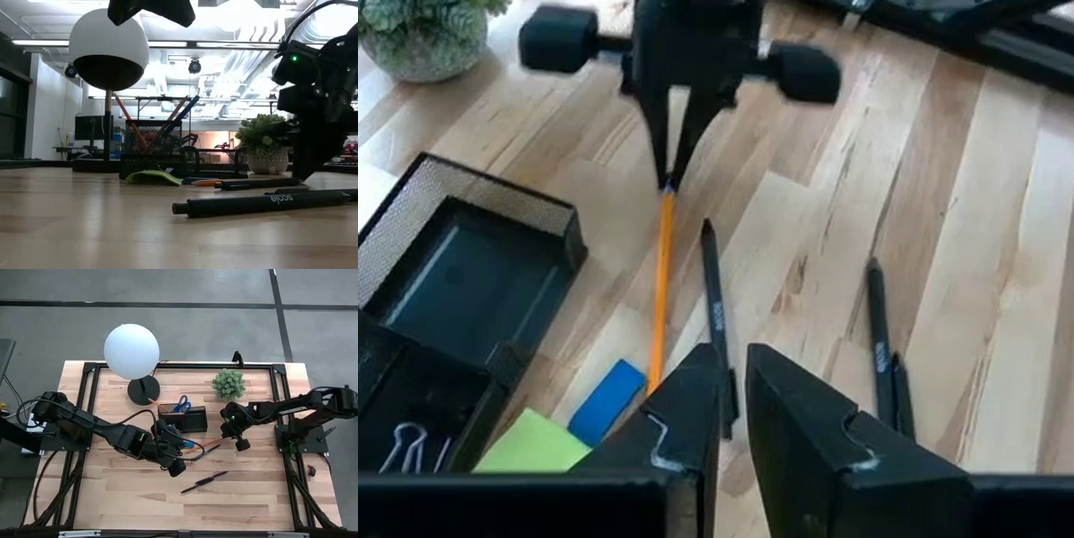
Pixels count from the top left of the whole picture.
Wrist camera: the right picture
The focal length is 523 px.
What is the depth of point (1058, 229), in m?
0.38
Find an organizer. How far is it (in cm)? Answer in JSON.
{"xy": [482, 292], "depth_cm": 32.4}
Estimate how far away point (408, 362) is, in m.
0.28
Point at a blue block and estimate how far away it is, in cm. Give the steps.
Pixel: (604, 400)
Endpoints: (577, 439), (637, 367)
Size in the image = √((637 - 577)² + (439 - 367)²) = 94 px
Actual size ≈ 5.1 cm
Distance from the camera = focal length × actual size / size in the image = 523 × 5.1 / 94 = 28.4 cm
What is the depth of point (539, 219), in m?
0.33
